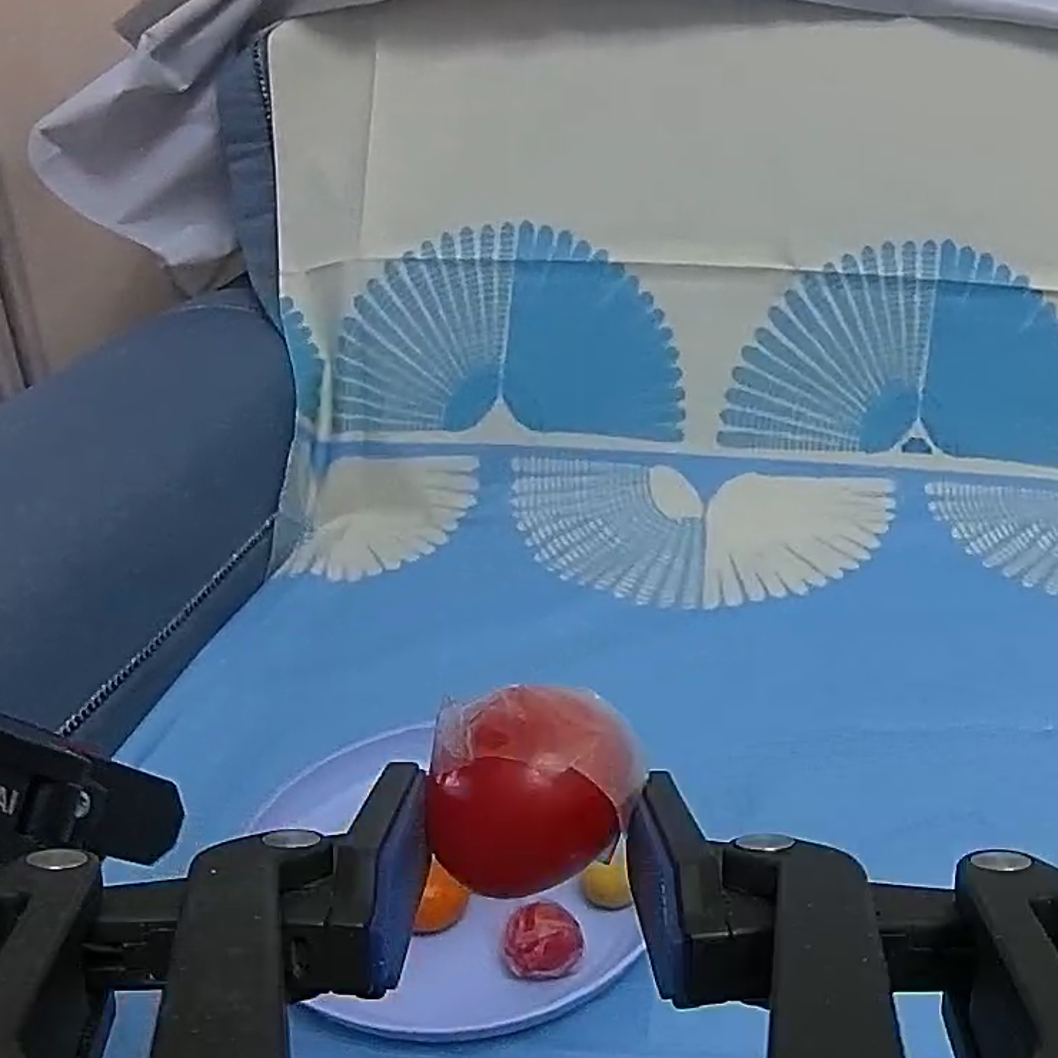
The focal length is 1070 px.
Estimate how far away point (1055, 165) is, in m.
0.654
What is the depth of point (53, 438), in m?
0.619
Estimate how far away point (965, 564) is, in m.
0.650
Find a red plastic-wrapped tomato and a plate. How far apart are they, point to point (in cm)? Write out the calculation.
Red plastic-wrapped tomato: pixel (535, 774), depth ≈ 13.0 cm
Plate: pixel (455, 994), depth ≈ 40.3 cm
Difference across the image ≈ 15.7 cm
Depth difference = 40.3 − 13.0 = 27.3 cm
Distance = √(difference across the image² + depth difference²) = √(15.7² + 27.3²) = 31.5 cm
